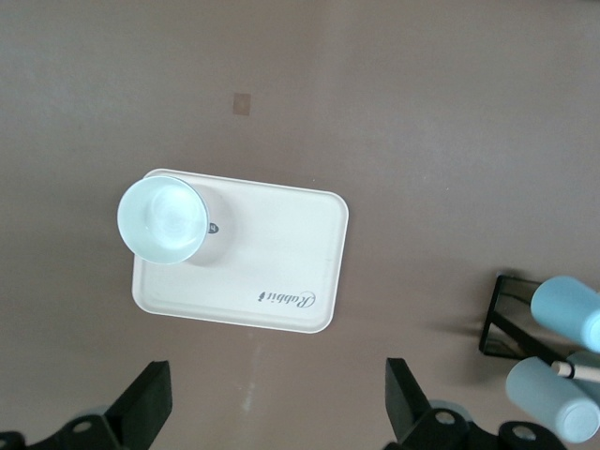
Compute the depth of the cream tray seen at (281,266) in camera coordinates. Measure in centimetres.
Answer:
approximately 55.1 centimetres
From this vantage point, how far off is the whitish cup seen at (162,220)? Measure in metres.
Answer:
approximately 0.521 metres
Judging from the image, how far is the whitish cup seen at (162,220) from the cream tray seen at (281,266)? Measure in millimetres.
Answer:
approximately 185 millimetres
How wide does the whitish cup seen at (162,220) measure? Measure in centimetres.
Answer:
approximately 11.7 centimetres
